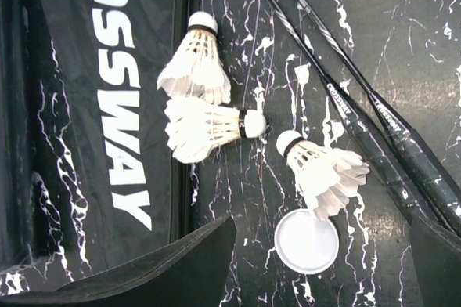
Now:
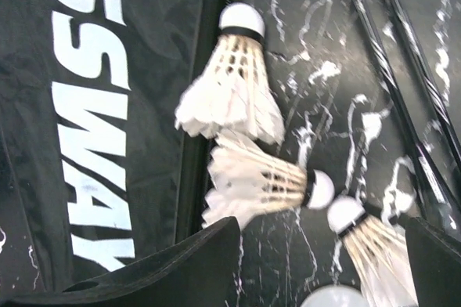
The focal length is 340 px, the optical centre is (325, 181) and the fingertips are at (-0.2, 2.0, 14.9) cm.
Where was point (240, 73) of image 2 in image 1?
[194, 50]
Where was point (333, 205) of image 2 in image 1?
[278, 138]
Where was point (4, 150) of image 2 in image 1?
[76, 144]
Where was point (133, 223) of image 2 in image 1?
[146, 178]
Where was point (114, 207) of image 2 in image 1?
[135, 168]
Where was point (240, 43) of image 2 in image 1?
[197, 34]
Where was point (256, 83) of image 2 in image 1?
[205, 56]
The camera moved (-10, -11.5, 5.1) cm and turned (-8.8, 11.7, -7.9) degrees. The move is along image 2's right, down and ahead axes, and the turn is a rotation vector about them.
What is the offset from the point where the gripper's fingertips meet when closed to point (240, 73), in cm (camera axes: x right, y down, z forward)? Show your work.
In image 1: (194, 50)
Lens distortion: small
With the camera's turn undone = (194, 50) rotated by (8.8, -11.7, 7.9) degrees = (118, -59)
Parallax in y = -59 - 73 = -132 px
Pixels from centre = -59 - 181 = -240 px
Depth = (focal length * move down - pixels from centre * move ahead) / parallax = (340 * (-11.5) - (-240) * 5.1) / (-132) = (-3910 - (-1224)) / (-132) = -2686 / (-132) = 20.3 cm
Right of the camera = (x - centre x) * depth / focal length = (240 - 325) * 20.3 / 340 = -5.1 cm
Down from the camera = (y - centre y) * depth / focal length = (73 - 181) * 20.3 / 340 = -6.4 cm
From the fingertips = (right, down, depth) - fingertips = (-5.1, -6.4, 20.3) - (-0.2, 2.0, 14.9) = (-4.9, -8.4, 5.4) cm
If I closed now, would that point be between the fingertips? no
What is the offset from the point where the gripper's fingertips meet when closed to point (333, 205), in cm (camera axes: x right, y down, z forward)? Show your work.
In image 1: (278, 138)
Lens distortion: small
With the camera's turn undone = (278, 138) rotated by (8.8, -11.7, 7.9) degrees = (212, 68)
Parallax in y = 68 - 205 = -137 px
Pixels from centre = 68 - 181 = -113 px
Depth = (focal length * move down - pixels from centre * move ahead) / parallax = (340 * (-11.5) - (-113) * 5.1) / (-137) = (-3910 - (-576.3)) / (-137) = -3333.7 / (-137) = 24.3 cm
Right of the camera = (x - centre x) * depth / focal length = (333 - 325) * 24.3 / 340 = 0.6 cm
Down from the camera = (y - centre y) * depth / focal length = (205 - 181) * 24.3 / 340 = 1.7 cm
From the fingertips = (right, down, depth) - fingertips = (0.6, 1.7, 24.3) - (-0.2, 2.0, 14.9) = (0.8, -0.3, 9.4) cm
If I closed now, would that point be between the fingertips? no
